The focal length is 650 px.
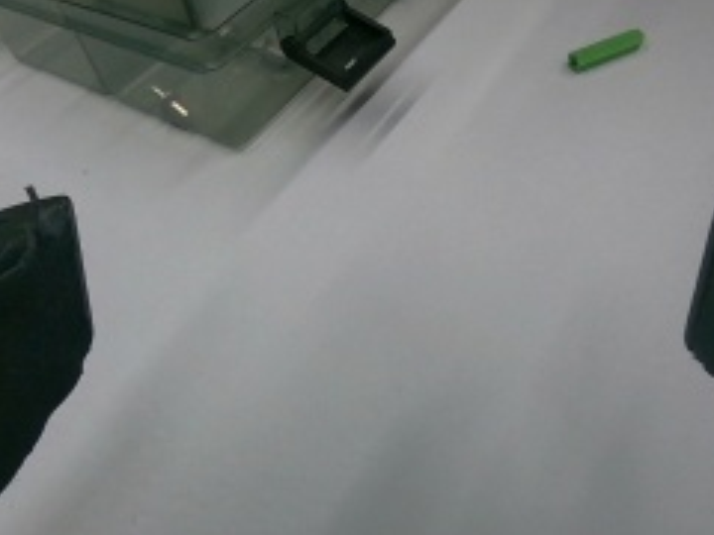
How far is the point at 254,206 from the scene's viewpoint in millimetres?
190

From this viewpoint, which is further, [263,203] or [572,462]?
[263,203]

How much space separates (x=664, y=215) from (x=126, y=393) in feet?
0.47

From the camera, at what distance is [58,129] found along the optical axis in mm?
227

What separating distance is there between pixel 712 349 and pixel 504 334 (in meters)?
0.08

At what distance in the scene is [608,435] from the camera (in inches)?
5.35

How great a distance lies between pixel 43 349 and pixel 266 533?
0.07m

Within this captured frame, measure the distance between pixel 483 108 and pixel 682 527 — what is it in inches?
5.04

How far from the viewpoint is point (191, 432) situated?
0.15 m

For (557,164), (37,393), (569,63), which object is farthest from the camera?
(569,63)

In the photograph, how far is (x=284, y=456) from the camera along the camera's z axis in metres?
0.14

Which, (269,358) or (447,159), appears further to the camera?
(447,159)

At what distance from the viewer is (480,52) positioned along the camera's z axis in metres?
0.22

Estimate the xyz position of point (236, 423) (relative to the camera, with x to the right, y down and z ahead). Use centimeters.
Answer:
(-2.8, 3.6, 14.9)

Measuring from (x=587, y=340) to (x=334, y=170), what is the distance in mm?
88

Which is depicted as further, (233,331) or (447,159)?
(447,159)

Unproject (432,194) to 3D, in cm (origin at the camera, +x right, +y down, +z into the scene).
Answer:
(2.1, -2.1, 18.3)

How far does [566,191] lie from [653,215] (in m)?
0.02

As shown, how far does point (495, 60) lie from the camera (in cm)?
21.6

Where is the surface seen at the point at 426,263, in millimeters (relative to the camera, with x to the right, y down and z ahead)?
(18, -1, 169)

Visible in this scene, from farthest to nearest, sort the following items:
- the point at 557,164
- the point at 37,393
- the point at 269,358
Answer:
the point at 557,164 → the point at 269,358 → the point at 37,393

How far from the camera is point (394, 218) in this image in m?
0.18

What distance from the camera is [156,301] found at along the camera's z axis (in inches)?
6.83
